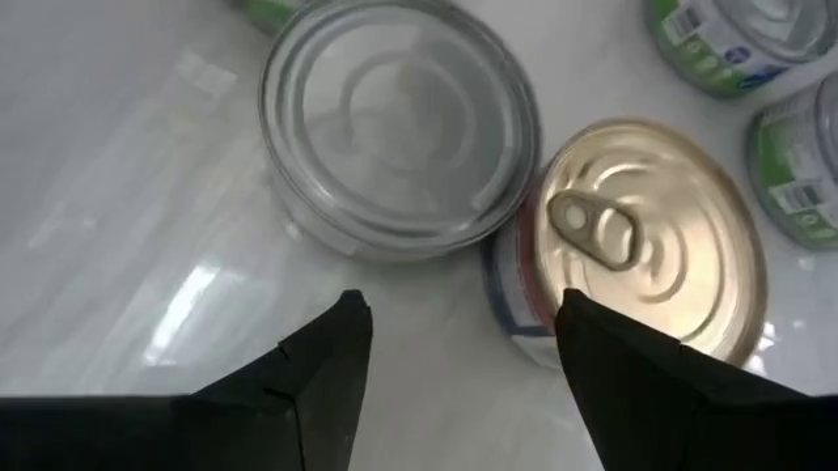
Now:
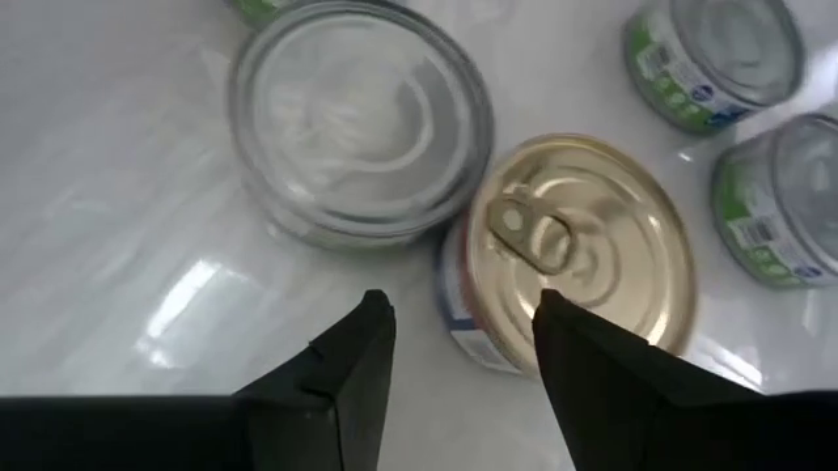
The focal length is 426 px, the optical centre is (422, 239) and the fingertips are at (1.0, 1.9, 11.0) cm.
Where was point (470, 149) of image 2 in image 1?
[518, 148]
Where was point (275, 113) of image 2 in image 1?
[310, 124]
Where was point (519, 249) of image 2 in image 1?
[585, 247]
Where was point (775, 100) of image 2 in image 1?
[812, 54]
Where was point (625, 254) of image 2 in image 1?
[690, 242]
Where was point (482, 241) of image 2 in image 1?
[550, 242]
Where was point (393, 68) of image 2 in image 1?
[431, 67]
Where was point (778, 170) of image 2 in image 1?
[824, 129]
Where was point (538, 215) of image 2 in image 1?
[600, 209]
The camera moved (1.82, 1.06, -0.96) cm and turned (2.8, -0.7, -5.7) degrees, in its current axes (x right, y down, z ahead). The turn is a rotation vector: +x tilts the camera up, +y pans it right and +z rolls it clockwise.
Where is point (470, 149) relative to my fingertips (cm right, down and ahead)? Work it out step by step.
Match in image 1: (518, 148)
Lens distortion: small
Without the rotation = (518, 148) rotated by (-2.8, 0.7, 5.7) degrees = (530, 179)
Disparity in x = 530 - 470 = 60 px
Pixels from centre = 530 - 422 = 108 px
Depth = (focal length · move right - pixels from centre · move ahead) / disparity = (426 · 1.82 - 108 · (-0.96)) / 60 = (775.32 - (-103.68)) / 60 = 879 / 60 = 14.7 cm
Right of the camera = (x - centre x) · depth / focal length = (470 - 422) · 14.7 / 426 = 1.7 cm
Down from the camera = (y - centre y) · depth / focal length = (149 - 239) · 14.7 / 426 = -3.1 cm
Offset = (right, down, depth) - fingertips = (1.7, -3.1, 14.7) - (1.0, 1.9, 11.0) = (0.7, -5.0, 3.7) cm
Would the fingertips close on that exact spot? no
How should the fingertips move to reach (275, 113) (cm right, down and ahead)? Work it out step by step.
Match in image 1: (310, 124)
Lens distortion: small
Without the rotation = (310, 124) rotated by (-2.8, 0.7, 5.7) degrees = (328, 136)
Disparity in x = 328 - 275 = 53 px
Pixels from centre = 328 - 422 = -94 px
Depth = (focal length · move right - pixels from centre · move ahead) / disparity = (426 · 1.82 - (-94) · (-0.96)) / 53 = (775.32 - 90.24) / 53 = 685.08 / 53 = 12.9 cm
Right of the camera = (x - centre x) · depth / focal length = (275 - 422) · 12.9 / 426 = -4.5 cm
Down from the camera = (y - centre y) · depth / focal length = (113 - 239) · 12.9 / 426 = -3.8 cm
Offset = (right, down, depth) - fingertips = (-4.5, -3.8, 12.9) - (1.0, 1.9, 11.0) = (-5.5, -5.7, 1.9) cm
Would the fingertips close on that exact spot? no
